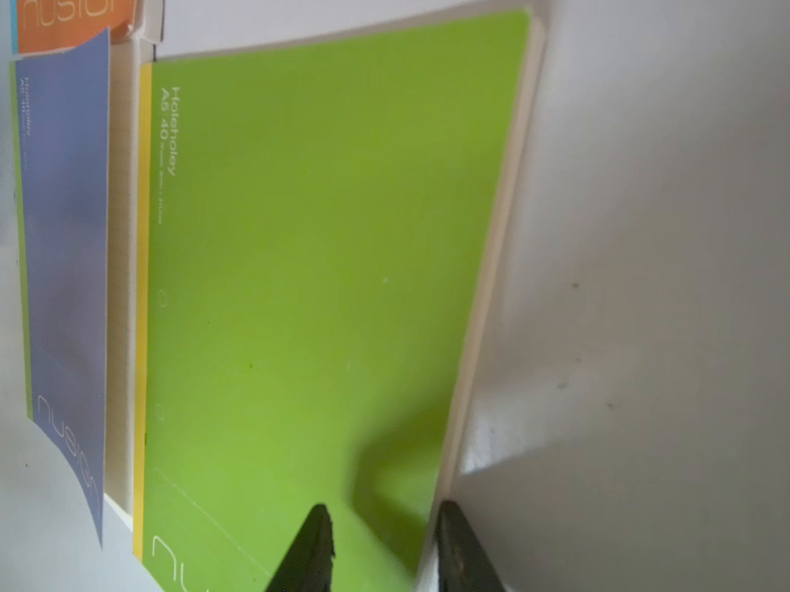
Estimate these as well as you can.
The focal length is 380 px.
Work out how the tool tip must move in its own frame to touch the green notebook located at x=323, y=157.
1.4 cm to the left; 7.8 cm up; 4.4 cm forward

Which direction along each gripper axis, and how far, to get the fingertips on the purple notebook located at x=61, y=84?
14.8 cm to the left; 9.9 cm up; 13.9 cm forward

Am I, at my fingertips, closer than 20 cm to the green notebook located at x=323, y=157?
yes

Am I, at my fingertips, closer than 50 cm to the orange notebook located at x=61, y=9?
yes

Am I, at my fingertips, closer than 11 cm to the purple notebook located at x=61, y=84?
no

